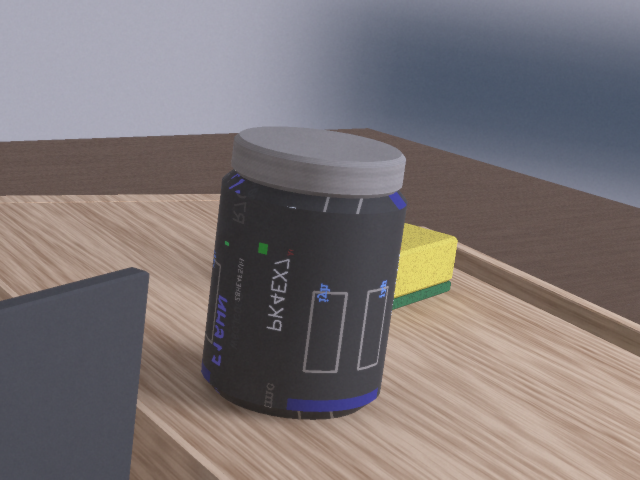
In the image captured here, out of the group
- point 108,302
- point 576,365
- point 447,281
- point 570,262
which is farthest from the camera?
point 570,262

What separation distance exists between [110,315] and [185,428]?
100mm

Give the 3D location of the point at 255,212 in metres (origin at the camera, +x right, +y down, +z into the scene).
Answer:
(-0.026, -0.011, 0.568)

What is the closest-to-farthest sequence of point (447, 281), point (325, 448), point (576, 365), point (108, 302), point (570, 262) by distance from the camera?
1. point (108, 302)
2. point (325, 448)
3. point (576, 365)
4. point (447, 281)
5. point (570, 262)

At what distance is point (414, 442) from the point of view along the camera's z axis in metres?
0.579

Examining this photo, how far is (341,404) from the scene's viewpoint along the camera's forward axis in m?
0.586

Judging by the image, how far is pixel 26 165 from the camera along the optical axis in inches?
210.53

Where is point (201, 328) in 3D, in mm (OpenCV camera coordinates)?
(-57, 43, 687)

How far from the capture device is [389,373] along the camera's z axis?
658 millimetres

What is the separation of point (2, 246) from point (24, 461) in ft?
1.123

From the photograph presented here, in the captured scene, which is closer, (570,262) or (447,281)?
(447,281)

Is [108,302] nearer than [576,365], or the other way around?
[108,302]

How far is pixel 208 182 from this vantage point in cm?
545.6

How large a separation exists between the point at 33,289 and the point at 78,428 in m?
0.248

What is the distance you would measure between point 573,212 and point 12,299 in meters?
5.442

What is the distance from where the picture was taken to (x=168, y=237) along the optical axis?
84.5 centimetres

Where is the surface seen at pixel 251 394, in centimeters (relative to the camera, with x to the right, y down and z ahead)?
(-2.8, 6.3, 58.2)

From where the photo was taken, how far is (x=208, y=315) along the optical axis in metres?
0.602

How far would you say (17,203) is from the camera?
87.9cm

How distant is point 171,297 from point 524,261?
13.811 feet

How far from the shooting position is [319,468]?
542 millimetres

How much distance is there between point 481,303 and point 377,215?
0.773 feet

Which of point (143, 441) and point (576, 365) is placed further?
point (576, 365)
